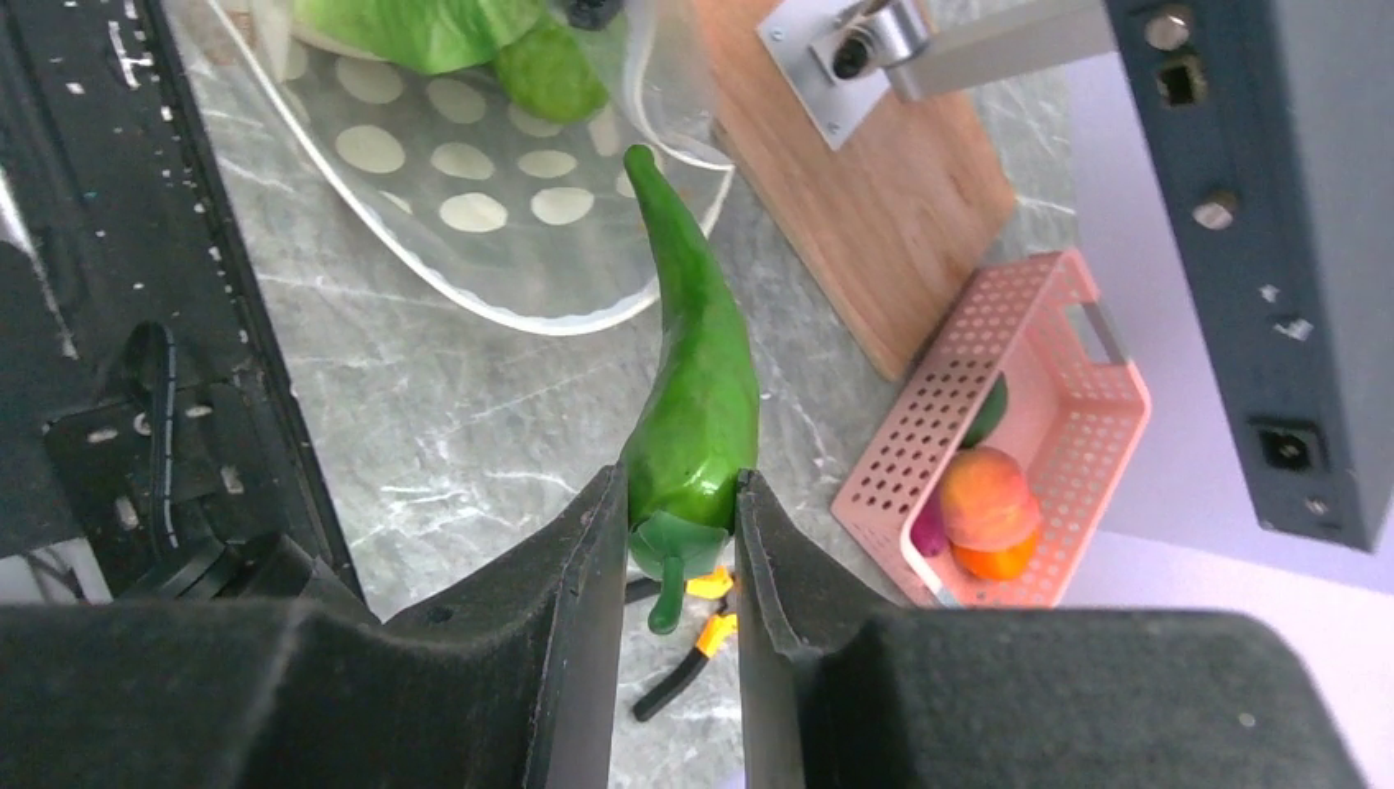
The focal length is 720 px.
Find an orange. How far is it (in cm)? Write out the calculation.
Pixel: (1000, 566)
Opposite edges: (960, 566), (1033, 553)
Span in the image = √((1033 - 960)² + (566 - 553)²) = 74 px
Actual span ≈ 6.0 cm
Distance from the camera = focal length × actual span / span in the image = 720 × 6.0 / 74 = 58.4 cm
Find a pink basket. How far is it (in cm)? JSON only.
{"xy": [1057, 365], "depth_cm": 67.9}
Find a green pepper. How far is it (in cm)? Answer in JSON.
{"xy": [694, 439], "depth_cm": 14.9}
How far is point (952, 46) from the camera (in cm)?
42.7
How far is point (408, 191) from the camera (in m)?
0.357
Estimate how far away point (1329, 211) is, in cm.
23.5
